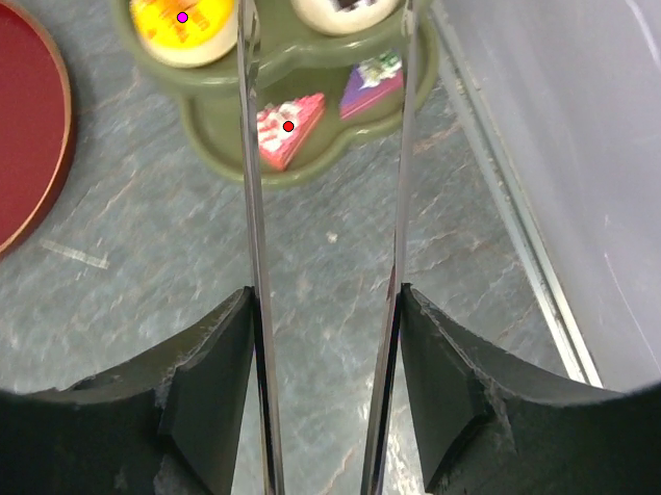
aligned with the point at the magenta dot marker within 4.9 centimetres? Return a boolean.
False
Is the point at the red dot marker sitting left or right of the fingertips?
Left.
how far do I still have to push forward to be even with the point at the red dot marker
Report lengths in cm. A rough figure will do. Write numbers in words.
Twenty-four centimetres.
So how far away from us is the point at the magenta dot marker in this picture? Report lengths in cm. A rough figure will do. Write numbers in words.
Twenty-six centimetres.
